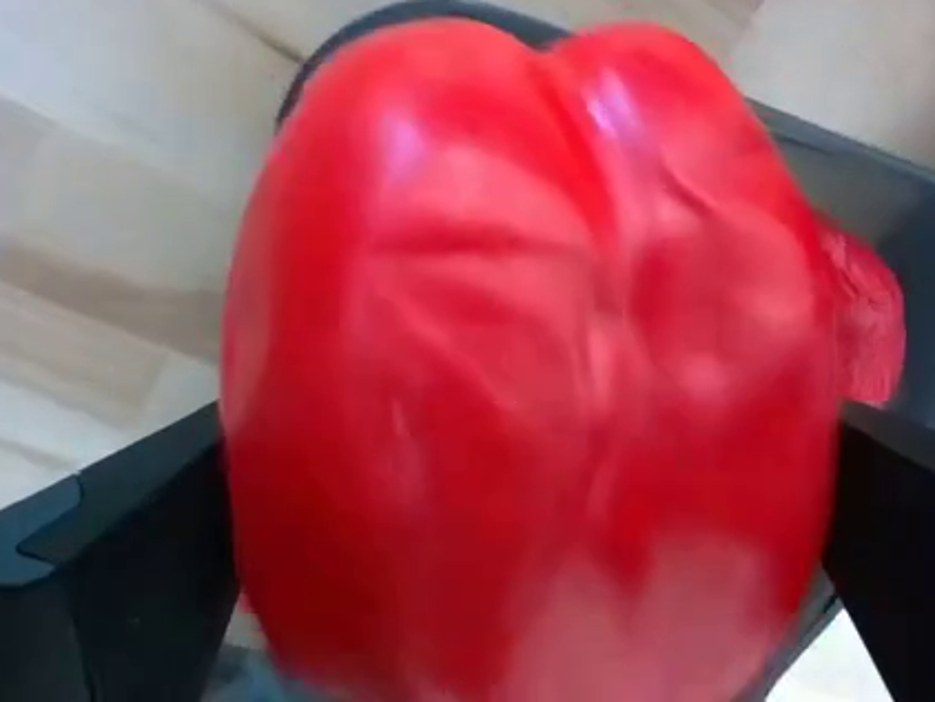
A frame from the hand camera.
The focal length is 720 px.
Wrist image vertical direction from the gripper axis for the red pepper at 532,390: up
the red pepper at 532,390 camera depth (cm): 7.4
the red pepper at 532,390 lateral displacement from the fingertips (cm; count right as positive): -0.5
